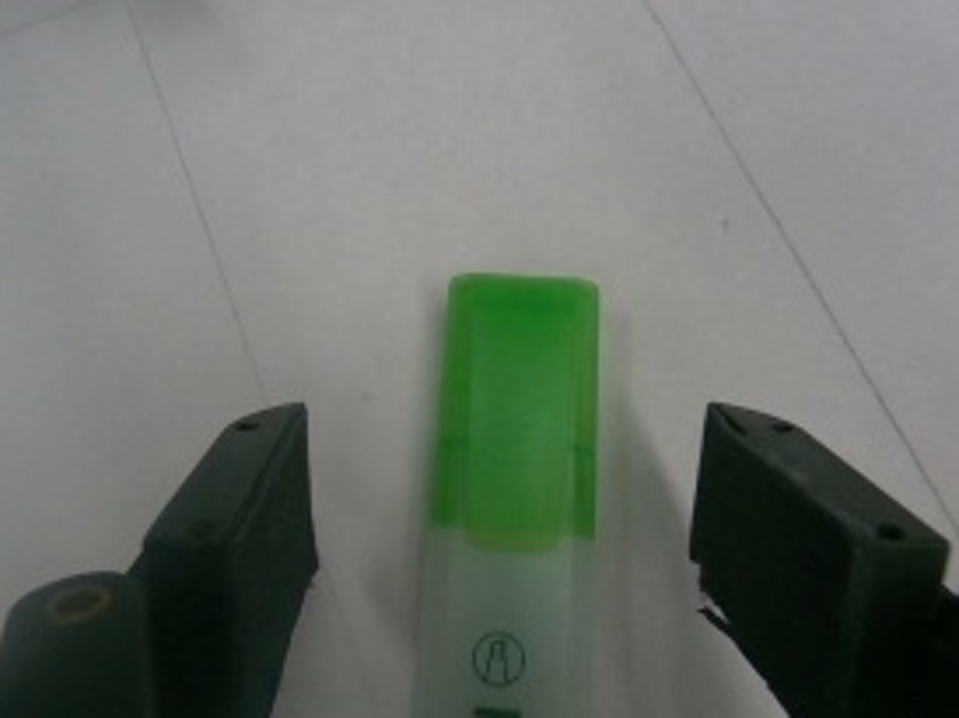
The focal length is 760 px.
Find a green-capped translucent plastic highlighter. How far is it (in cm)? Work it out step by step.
Location: (512, 576)
Edge pixels: (422, 554), (590, 559)
Size in pixels = √((590 - 422)² + (559 - 554)²) = 168 px
True size ≈ 2.3 cm
Distance = focal length × true size / size in pixels = 760 × 2.3 / 168 = 10.4 cm
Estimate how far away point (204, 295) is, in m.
0.132
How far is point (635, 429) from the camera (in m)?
0.121
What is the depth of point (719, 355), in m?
0.123
